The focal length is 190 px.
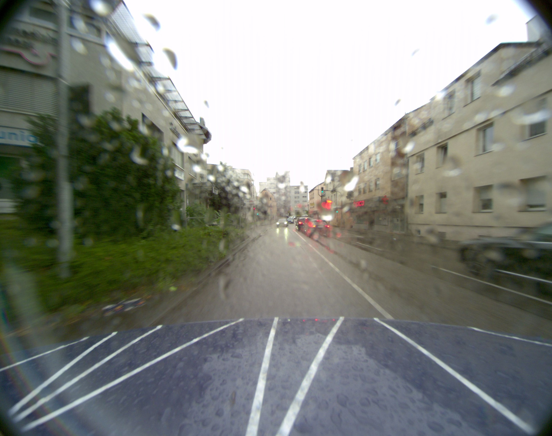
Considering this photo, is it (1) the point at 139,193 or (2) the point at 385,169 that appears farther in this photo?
(2) the point at 385,169

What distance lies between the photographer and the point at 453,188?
1117cm

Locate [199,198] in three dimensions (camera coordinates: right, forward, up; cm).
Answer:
(-787, 1969, 221)

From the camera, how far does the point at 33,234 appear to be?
393cm

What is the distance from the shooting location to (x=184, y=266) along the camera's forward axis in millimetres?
4810

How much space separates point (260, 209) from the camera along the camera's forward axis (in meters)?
62.4

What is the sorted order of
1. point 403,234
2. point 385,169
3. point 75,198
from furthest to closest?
point 385,169, point 403,234, point 75,198

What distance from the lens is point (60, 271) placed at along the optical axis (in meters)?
3.21

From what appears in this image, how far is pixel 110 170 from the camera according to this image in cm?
440

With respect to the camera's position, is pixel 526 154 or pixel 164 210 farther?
pixel 526 154

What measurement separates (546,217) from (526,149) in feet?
9.37

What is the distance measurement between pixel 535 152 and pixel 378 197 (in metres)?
12.7

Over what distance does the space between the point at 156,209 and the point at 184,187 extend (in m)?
11.1

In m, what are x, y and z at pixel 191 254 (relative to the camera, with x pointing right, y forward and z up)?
(-2.35, 5.33, -0.93)

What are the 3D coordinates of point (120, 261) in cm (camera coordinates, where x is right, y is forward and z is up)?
(-311, 386, -82)

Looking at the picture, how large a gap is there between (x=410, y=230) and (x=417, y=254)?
1858 millimetres

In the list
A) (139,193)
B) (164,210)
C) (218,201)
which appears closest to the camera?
(139,193)

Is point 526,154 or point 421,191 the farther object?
point 421,191

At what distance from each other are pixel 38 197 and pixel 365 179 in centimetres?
2498

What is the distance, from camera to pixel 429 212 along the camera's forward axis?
1307cm

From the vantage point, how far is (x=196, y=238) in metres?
6.63

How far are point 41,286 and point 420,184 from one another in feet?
59.2

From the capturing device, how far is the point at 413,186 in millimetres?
14621
